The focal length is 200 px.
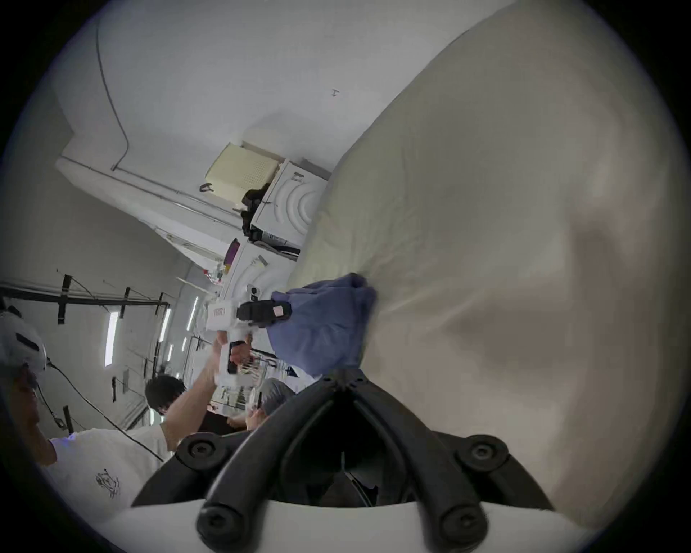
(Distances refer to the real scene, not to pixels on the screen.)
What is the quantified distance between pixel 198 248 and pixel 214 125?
2.048 m

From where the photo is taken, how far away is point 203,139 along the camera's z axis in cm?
123.9

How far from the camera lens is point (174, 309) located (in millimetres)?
3386

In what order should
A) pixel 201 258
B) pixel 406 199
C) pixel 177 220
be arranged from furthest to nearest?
pixel 201 258, pixel 177 220, pixel 406 199

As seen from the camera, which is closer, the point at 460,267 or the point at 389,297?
the point at 460,267

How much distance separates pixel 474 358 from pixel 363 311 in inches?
7.01

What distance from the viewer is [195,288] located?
11.977ft

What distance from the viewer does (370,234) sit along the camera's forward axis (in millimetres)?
373

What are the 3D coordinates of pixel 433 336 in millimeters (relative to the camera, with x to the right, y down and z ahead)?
(82, 56, 176)

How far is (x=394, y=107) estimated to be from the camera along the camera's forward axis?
0.626 m

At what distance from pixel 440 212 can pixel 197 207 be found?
2290 millimetres

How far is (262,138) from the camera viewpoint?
1.225 m

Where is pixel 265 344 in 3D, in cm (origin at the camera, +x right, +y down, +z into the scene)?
(-44.4, 37.3, 104.8)

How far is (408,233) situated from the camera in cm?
26.8

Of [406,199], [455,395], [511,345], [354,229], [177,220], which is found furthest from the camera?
[177,220]

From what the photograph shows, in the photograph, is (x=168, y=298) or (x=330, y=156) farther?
(x=168, y=298)

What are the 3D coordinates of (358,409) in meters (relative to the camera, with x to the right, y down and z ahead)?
(0.006, 0.055, 0.074)

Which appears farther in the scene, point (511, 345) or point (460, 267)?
point (460, 267)

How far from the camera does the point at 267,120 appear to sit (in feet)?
3.467

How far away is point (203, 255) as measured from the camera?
2.627m

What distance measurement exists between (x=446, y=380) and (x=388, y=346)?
0.295ft

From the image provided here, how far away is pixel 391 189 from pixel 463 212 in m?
0.205

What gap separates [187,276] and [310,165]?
3.920 meters
